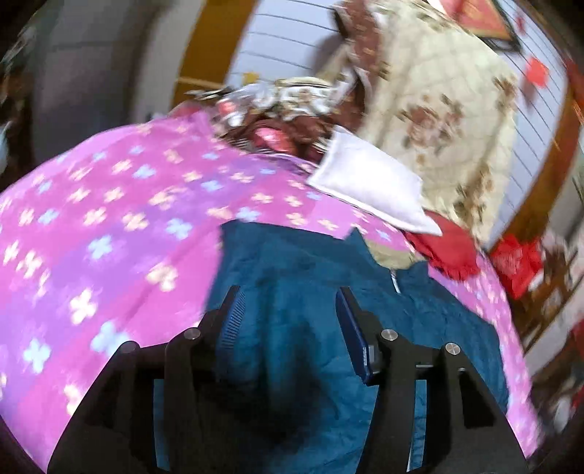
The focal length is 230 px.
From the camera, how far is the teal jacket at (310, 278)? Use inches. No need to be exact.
10
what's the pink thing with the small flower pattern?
It's a floral sheet or cover spread over the bed.
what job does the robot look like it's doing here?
It looks like it's handling or folding a garment laid out on a bed.
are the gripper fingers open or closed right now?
The gripper fingers are open, with a clear gap between them.
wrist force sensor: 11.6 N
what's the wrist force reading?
11.6 N
